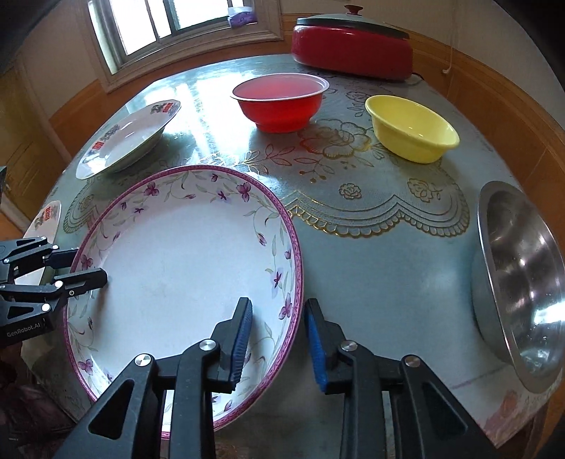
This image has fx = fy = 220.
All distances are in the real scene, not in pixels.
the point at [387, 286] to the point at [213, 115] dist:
330 millimetres
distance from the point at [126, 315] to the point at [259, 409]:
121 millimetres
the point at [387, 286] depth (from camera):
136 millimetres
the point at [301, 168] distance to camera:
201 millimetres
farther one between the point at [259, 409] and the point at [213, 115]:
The point at [213, 115]
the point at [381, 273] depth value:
142 millimetres
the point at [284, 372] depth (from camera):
116 millimetres
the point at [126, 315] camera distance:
135 millimetres
